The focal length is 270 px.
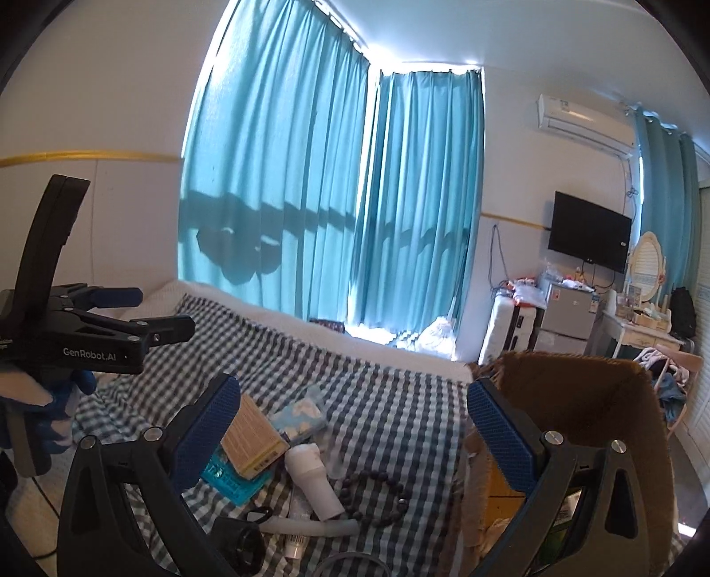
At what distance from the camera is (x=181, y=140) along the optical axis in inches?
27.31

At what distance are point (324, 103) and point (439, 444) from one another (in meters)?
1.799

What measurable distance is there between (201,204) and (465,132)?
1974 mm

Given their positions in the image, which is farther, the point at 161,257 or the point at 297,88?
the point at 297,88

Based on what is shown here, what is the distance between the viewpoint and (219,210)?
39.97 inches

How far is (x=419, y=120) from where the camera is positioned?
1925 mm

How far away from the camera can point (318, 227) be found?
174.8 cm

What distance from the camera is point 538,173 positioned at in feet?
5.122

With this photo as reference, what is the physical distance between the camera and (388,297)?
237.6 centimetres

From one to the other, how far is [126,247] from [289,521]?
854mm

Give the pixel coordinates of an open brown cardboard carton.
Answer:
(621, 422)

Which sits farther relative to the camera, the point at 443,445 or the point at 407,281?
the point at 407,281

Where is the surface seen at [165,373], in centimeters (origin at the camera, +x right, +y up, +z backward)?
(-35.1, -14.1, -40.9)

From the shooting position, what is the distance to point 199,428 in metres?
0.073

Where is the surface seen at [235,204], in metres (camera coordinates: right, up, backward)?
(-0.520, 0.408, -1.075)

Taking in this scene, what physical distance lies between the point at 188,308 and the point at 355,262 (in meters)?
1.826

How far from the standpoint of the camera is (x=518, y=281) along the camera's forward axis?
1656 millimetres

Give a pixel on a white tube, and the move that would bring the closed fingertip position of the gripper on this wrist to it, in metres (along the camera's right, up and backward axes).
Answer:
[311,528], offset (-0.049, -0.220, -0.092)

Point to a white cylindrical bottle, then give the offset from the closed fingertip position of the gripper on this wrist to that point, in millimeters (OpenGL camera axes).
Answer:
(311, 480), offset (-51, -176, -137)

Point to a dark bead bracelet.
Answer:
(377,497)

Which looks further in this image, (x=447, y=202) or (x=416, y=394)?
(x=447, y=202)
